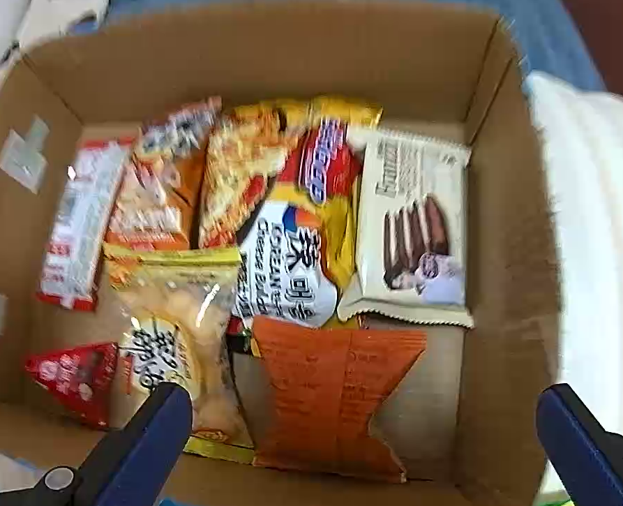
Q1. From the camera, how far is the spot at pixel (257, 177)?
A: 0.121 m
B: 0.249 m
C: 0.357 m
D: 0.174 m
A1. B

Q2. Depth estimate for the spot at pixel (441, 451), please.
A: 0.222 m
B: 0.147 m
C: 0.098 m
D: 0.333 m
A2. A

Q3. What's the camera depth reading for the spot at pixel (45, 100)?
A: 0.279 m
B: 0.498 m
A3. A

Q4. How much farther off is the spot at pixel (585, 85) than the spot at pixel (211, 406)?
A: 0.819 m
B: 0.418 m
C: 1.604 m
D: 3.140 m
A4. B

